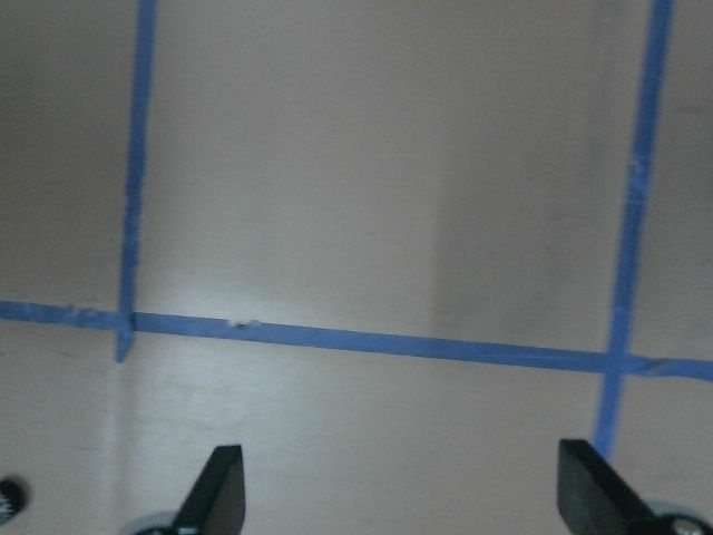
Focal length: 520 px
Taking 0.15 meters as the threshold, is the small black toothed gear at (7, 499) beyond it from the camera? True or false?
true
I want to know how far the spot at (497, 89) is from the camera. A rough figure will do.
0.25 meters
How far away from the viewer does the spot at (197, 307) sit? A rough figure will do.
0.27 meters
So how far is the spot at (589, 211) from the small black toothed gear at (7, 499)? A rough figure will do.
0.34 meters
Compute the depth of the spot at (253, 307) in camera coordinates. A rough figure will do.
0.26 meters
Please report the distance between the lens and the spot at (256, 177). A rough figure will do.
0.26 meters
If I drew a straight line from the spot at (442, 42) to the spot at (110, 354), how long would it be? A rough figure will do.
0.23 meters
